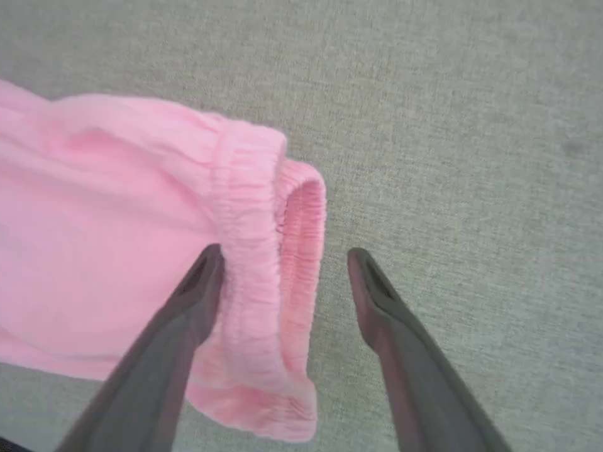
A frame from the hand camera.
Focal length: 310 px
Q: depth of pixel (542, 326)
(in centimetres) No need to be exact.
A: 13 cm
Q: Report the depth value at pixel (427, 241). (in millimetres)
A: 136 mm
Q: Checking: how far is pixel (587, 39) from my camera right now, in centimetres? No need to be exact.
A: 15 cm
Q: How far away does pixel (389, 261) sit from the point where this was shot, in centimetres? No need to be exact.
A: 14 cm
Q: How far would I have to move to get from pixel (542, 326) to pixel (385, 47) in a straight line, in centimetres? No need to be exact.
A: 14 cm
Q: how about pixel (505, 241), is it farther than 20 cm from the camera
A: No
